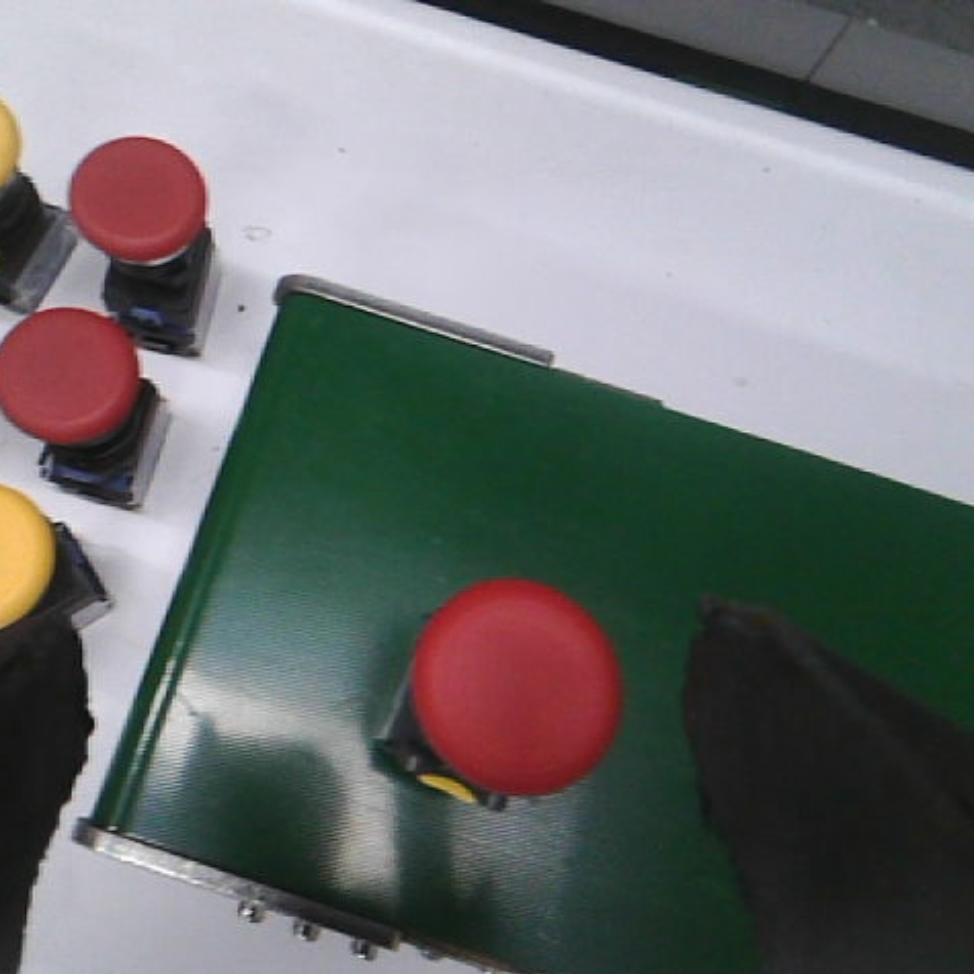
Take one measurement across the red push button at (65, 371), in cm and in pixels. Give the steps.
True size ≈ 3.7 cm
Edge pixels: (65, 308), (65, 443)
Size in the image = 443 − 308 = 135 px
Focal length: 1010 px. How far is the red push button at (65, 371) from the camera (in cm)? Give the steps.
Distance from the camera = focal length × true size ÷ size in the image = 1010 × 3.7 ÷ 135 = 27.7 cm
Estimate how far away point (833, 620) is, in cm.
27.0
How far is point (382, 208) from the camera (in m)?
0.374
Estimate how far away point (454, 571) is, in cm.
26.5
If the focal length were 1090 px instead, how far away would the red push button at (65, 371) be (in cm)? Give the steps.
Distance from the camera = focal length × true size ÷ size in the image = 1090 × 3.7 ÷ 135 = 29.9 cm
